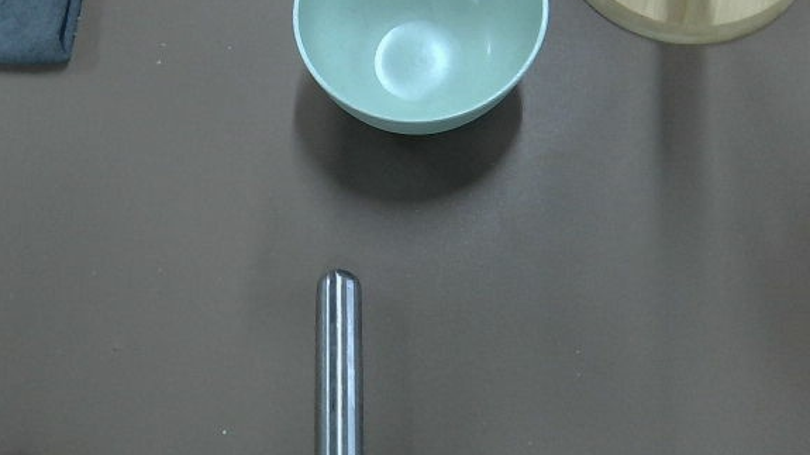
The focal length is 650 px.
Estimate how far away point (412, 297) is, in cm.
36.2
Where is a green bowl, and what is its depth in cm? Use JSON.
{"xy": [420, 11], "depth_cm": 39.4}
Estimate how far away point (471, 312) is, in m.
0.357
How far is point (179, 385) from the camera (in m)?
0.362
